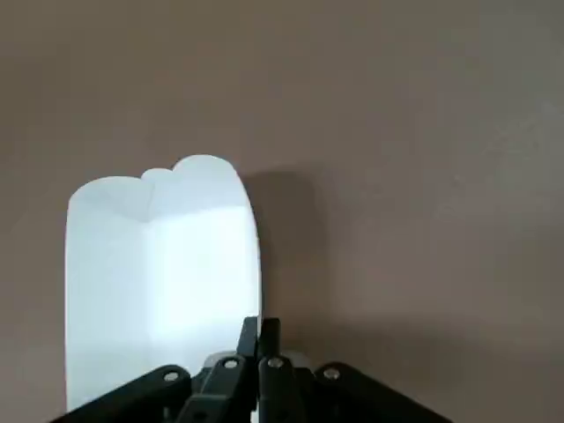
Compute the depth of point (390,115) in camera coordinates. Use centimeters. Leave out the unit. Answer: 17.0
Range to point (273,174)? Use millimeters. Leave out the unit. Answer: 187
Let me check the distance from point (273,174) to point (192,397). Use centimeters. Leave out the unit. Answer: 12.3
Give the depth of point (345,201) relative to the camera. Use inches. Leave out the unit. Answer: 6.8
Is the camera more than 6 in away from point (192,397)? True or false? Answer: false
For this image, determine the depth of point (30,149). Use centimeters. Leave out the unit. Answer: 25.3
